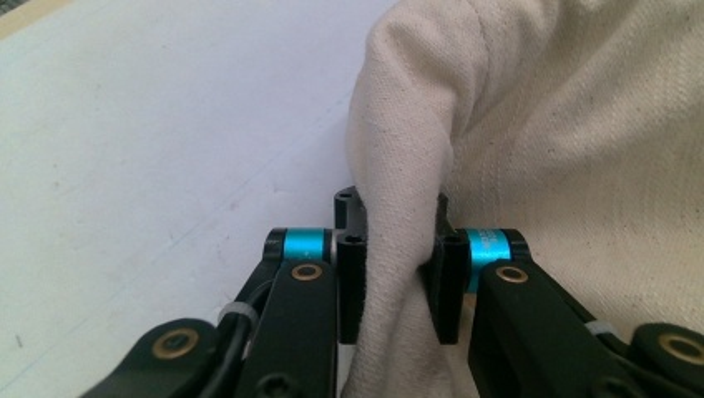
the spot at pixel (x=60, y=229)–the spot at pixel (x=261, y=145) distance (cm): 9.8
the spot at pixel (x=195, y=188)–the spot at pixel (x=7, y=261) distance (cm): 8.6
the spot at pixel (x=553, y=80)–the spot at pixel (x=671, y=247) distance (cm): 6.7
